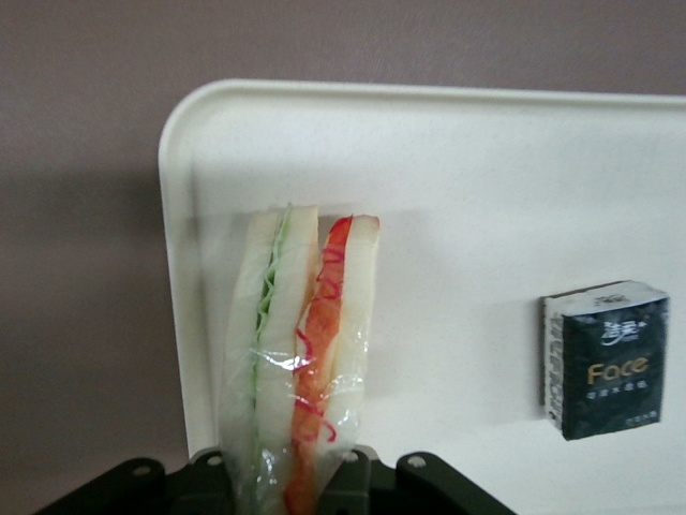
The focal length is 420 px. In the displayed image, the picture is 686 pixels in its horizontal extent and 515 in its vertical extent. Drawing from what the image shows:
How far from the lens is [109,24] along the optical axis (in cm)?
16.8

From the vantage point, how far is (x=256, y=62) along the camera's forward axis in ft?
0.582

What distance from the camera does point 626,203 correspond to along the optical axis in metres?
0.212

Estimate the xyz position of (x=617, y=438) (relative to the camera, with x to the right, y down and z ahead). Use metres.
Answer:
(0.165, 0.106, 0.251)

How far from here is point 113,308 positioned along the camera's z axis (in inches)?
7.80

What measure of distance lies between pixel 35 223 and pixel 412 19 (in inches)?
7.45

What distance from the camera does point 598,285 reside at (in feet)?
0.723

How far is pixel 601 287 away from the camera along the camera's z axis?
22.0 cm

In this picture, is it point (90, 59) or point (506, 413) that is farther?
point (506, 413)

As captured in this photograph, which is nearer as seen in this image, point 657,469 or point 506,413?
point 506,413

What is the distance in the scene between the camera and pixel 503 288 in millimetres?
216

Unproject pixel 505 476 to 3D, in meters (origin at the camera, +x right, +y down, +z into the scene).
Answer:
(0.096, 0.128, 0.248)

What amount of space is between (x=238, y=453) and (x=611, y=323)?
0.168 meters

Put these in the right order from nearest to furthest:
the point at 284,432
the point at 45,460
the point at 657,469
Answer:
the point at 284,432, the point at 45,460, the point at 657,469

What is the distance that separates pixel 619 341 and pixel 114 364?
0.241 meters

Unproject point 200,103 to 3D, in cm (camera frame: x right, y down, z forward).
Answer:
(-6.2, -6.9, 17.8)

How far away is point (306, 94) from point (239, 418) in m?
0.135

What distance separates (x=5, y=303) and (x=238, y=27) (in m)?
0.164

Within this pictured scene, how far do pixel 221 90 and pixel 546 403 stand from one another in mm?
223

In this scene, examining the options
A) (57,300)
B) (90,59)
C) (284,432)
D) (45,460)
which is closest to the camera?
(284,432)

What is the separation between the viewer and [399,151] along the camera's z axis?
193 millimetres

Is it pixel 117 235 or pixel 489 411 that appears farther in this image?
pixel 489 411

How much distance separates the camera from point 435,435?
23.5 centimetres
